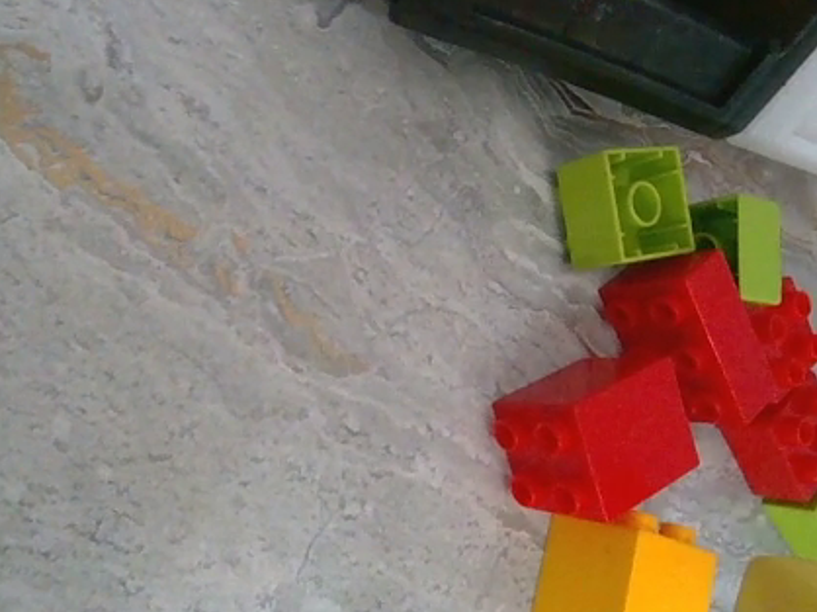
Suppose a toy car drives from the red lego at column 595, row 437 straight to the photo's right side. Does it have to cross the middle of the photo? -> no
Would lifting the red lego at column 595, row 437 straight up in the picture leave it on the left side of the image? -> no
